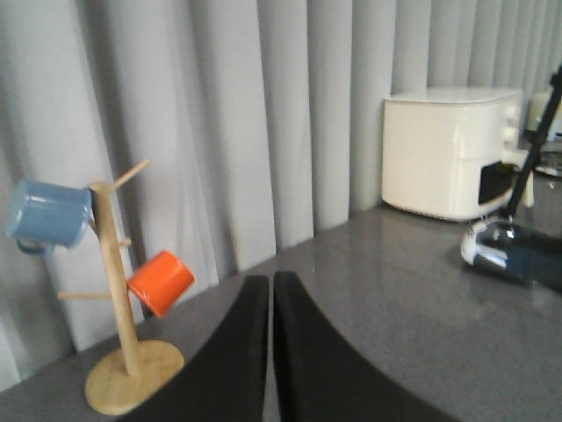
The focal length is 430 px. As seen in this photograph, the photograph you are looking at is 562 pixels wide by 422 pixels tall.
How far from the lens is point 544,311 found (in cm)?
64.2

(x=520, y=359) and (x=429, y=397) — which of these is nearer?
(x=429, y=397)

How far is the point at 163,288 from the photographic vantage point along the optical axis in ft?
1.78

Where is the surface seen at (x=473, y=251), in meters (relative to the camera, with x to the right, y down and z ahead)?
(0.333, 0.103, 0.751)

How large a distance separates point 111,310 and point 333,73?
22.46 inches

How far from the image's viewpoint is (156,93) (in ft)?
2.06

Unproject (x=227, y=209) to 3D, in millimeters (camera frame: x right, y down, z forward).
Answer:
(-95, 32, 760)

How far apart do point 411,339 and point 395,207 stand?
1.552 ft

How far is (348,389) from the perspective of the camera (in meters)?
0.07

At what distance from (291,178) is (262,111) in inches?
5.71

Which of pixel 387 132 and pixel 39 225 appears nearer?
pixel 39 225

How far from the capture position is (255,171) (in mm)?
782

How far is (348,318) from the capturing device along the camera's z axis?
67.2cm

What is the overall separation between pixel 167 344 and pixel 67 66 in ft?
1.33

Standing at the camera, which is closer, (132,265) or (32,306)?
(32,306)

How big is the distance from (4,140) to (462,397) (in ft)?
2.10

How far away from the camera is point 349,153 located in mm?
939

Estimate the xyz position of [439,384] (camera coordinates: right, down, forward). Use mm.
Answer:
(195, 238, 535)

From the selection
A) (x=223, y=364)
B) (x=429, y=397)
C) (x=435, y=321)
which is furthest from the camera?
(x=435, y=321)

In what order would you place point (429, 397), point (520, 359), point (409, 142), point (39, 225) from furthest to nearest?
point (409, 142) > point (520, 359) > point (429, 397) > point (39, 225)

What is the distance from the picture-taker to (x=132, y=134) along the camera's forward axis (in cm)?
63.6

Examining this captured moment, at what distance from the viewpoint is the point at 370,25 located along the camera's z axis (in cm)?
88.7

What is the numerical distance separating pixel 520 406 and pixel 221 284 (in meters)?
0.49
